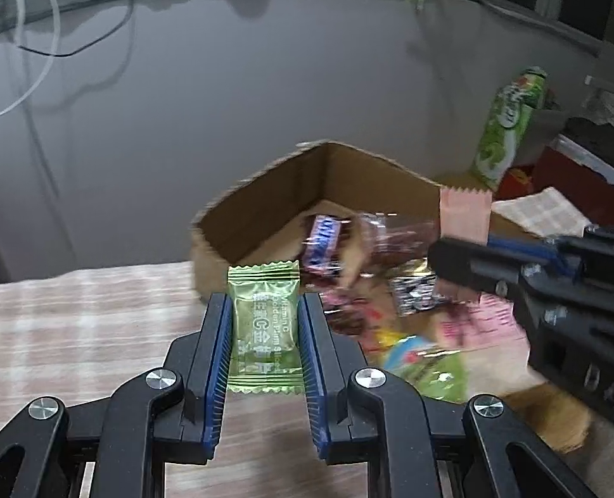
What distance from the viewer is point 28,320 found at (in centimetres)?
21.6

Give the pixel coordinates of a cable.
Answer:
(23, 48)

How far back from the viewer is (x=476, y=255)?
150 millimetres

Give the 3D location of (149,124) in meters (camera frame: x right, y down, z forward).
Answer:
(-0.255, -0.201, 0.575)

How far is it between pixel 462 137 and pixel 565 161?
271mm

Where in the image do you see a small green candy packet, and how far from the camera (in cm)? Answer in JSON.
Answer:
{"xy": [262, 329], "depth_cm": 11.9}

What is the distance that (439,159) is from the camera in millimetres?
892

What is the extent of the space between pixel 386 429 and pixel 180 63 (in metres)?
0.60

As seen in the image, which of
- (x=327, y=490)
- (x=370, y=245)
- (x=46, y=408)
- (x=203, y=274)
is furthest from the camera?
(x=370, y=245)

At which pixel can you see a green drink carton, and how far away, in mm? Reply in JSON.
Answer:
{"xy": [507, 125], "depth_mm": 815}

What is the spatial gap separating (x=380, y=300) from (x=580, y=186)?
739 mm

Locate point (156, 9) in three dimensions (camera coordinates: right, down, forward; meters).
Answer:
(-0.214, -0.345, 0.456)

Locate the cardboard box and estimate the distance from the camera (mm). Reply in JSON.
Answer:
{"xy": [246, 219], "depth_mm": 277}

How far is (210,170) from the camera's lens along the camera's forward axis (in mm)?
678

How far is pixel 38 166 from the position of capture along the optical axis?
0.54 m

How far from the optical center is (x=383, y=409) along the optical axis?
0.07 meters

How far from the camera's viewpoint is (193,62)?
0.54 m

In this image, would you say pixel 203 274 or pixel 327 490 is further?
pixel 203 274

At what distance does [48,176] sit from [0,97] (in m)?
0.17

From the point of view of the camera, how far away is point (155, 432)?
6.8 cm

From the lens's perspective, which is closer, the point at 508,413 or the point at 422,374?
the point at 508,413

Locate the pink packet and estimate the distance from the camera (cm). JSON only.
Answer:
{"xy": [464, 212], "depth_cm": 15.7}
